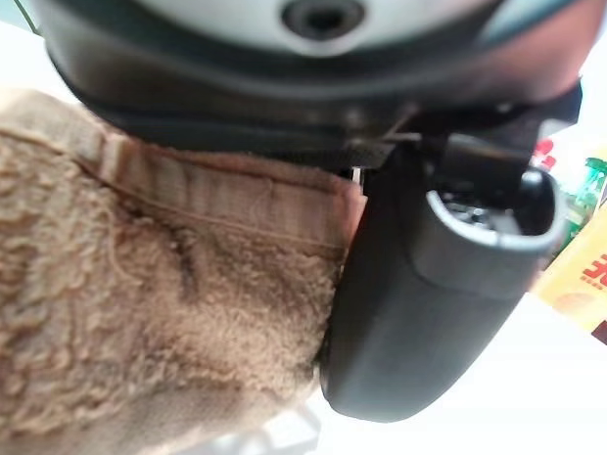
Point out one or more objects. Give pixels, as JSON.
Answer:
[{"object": "cloth", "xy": [134, 316]}]

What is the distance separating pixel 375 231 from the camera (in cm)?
6.2

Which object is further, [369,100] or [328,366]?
[328,366]

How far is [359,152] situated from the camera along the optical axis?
2.52 inches

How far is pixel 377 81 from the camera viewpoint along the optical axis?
53mm

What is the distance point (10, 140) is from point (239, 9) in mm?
44

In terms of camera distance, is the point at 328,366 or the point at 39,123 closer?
the point at 39,123

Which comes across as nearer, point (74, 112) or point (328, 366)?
point (74, 112)

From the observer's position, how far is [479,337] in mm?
62

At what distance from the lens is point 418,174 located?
0.177 ft

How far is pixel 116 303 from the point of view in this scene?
6.0 cm

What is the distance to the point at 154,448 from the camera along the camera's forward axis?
2.60 inches

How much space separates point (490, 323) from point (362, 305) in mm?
26

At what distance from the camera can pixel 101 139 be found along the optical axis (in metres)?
0.059

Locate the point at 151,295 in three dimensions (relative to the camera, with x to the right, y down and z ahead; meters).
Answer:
(-0.032, 0.015, 0.064)

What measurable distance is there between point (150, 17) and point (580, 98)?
3.20 inches

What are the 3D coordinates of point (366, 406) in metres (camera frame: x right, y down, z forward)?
(0.017, 0.047, 0.074)

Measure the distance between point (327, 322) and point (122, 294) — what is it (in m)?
0.047
